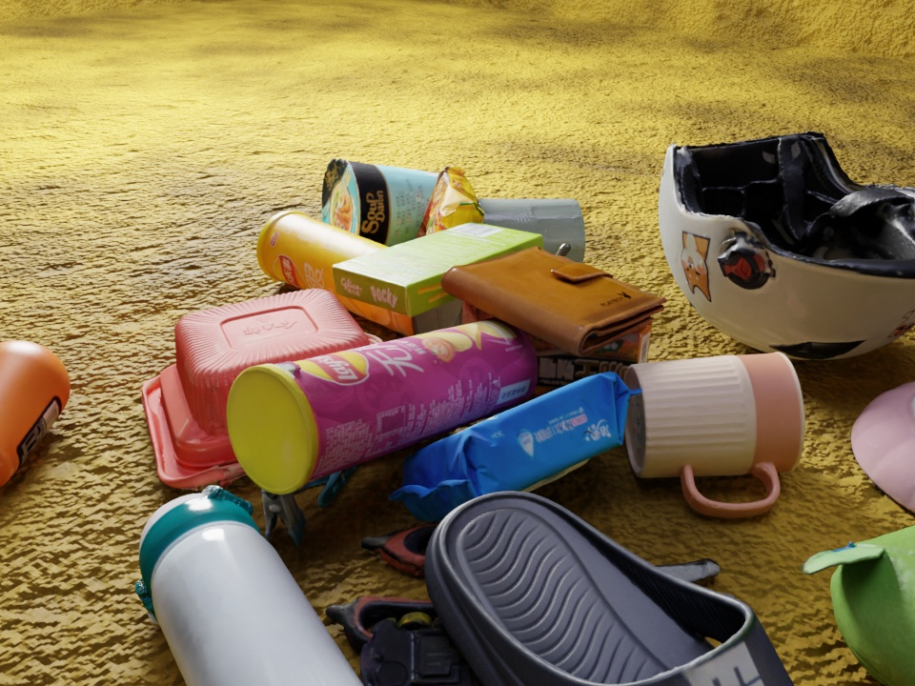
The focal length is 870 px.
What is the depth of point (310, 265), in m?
0.77
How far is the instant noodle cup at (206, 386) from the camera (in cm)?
63.2
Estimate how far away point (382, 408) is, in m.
0.52
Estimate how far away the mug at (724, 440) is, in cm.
59.3
